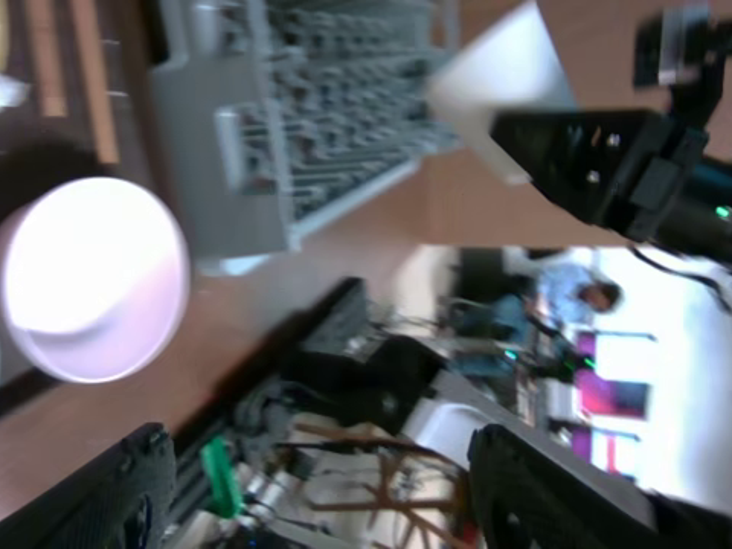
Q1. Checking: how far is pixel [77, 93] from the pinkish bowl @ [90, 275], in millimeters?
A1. 116

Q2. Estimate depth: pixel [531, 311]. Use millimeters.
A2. 3153

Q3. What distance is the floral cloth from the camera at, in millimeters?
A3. floral cloth not visible

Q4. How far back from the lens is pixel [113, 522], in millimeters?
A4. 70

